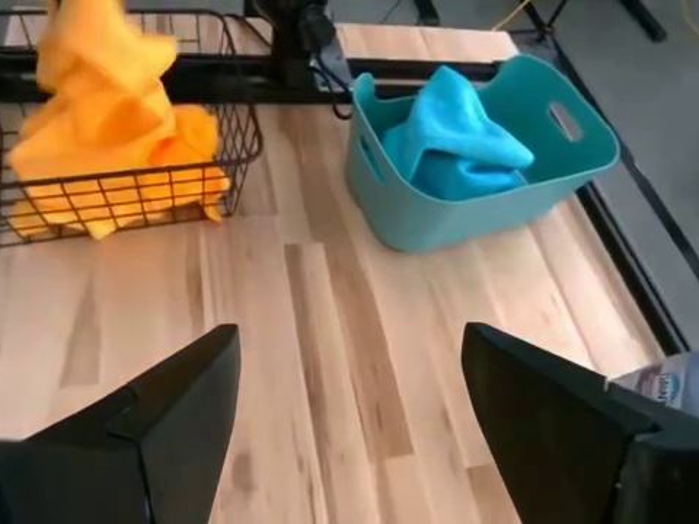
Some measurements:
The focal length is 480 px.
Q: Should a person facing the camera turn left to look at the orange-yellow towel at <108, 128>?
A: no
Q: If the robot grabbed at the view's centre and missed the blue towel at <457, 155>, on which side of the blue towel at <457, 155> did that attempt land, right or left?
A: left
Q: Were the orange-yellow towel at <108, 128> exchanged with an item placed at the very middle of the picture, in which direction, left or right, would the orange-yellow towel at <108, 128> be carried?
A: right
